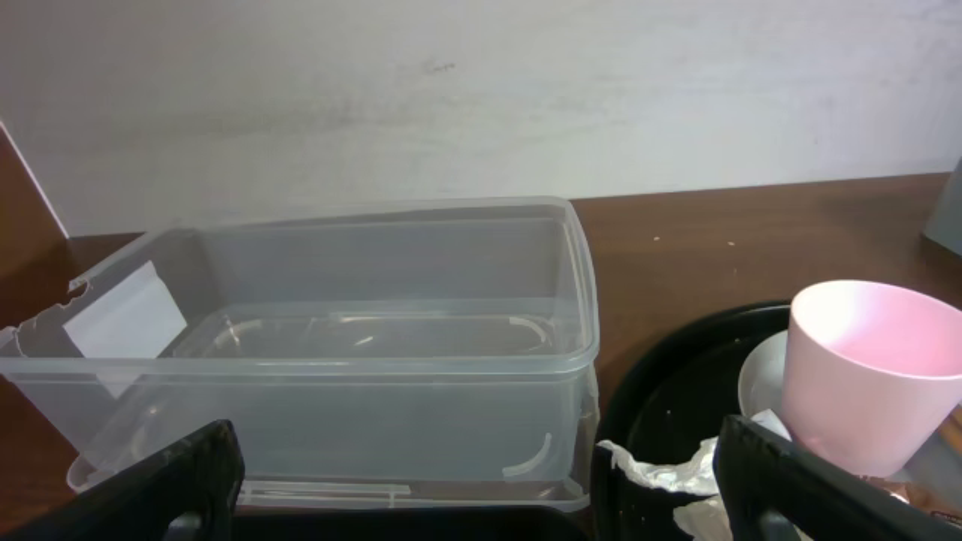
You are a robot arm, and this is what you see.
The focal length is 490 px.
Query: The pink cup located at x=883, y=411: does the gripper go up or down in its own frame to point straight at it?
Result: down
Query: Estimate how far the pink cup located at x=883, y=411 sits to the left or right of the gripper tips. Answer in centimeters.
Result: right: 18.5 centimeters
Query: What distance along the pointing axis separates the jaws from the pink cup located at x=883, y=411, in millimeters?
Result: about 101 millimeters
